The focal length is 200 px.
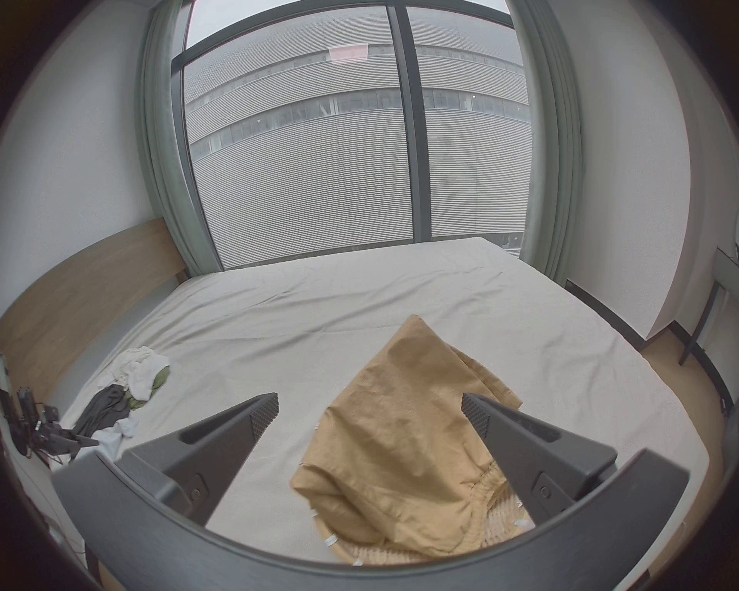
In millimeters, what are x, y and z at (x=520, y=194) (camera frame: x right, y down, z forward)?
(918, -613, 939)

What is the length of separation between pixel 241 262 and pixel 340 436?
1.38 meters

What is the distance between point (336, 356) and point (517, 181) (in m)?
1.34

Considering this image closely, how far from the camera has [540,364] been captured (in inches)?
12.52

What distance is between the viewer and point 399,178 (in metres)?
1.03

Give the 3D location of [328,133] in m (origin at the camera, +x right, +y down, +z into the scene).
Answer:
(-0.221, -0.889, 0.889)

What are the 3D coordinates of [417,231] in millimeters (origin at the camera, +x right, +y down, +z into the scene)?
(283, -379, 1107)

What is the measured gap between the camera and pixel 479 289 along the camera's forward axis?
58.6 cm

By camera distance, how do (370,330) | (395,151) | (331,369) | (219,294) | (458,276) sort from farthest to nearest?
(395,151) → (219,294) → (458,276) → (370,330) → (331,369)

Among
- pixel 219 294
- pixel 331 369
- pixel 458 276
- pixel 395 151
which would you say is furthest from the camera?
pixel 395 151

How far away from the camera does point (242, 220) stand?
3.572ft

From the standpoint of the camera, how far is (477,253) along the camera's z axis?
33.61 inches

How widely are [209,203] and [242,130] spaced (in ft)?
1.68

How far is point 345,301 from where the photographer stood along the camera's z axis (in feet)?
2.04

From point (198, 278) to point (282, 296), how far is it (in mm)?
895

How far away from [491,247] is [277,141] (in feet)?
4.27

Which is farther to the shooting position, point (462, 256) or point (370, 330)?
point (462, 256)

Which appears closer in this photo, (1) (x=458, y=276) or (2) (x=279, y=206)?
(1) (x=458, y=276)

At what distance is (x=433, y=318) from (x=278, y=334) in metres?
0.42

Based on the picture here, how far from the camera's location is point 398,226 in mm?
1159

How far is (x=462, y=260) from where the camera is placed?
79.3 centimetres

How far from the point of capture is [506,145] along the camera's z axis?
0.81m

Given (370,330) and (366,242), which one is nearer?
(370,330)
